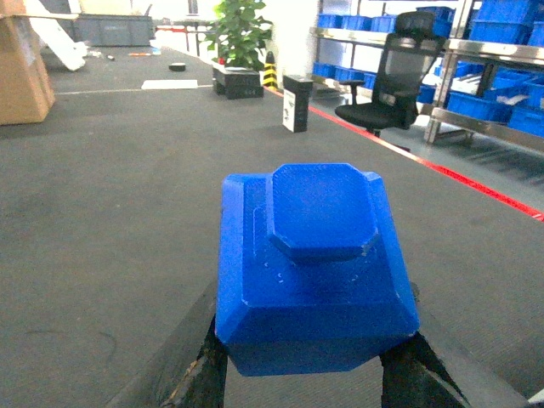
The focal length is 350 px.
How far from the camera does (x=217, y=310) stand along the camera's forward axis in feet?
0.238

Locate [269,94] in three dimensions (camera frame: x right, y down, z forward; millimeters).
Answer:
(-33, -438, 1279)

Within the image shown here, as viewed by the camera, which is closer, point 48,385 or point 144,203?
point 48,385

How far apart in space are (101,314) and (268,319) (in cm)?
35.6

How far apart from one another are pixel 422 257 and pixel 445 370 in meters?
0.437

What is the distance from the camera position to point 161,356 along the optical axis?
0.222 ft

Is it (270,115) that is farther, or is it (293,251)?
(270,115)

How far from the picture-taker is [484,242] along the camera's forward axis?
19.81 inches

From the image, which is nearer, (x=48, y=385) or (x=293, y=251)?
(x=293, y=251)

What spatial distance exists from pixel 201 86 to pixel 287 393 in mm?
1300

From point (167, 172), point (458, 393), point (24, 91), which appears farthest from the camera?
point (24, 91)

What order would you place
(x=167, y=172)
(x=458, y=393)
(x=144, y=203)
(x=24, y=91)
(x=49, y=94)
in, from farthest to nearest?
(x=49, y=94)
(x=24, y=91)
(x=167, y=172)
(x=144, y=203)
(x=458, y=393)

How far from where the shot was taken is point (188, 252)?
1.493ft

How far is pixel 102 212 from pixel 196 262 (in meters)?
0.206

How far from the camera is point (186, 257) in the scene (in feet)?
1.463

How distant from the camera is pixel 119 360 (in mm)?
314

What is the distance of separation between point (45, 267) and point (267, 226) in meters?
0.456

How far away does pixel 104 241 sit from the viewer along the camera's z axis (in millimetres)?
467

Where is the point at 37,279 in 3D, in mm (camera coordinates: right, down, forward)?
(-280, 78, 399)

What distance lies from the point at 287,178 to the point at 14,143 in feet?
3.097

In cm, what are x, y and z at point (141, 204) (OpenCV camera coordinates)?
(-22.3, -1.3, 55.8)

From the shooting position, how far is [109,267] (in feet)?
1.385

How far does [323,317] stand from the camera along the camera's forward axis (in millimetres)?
68
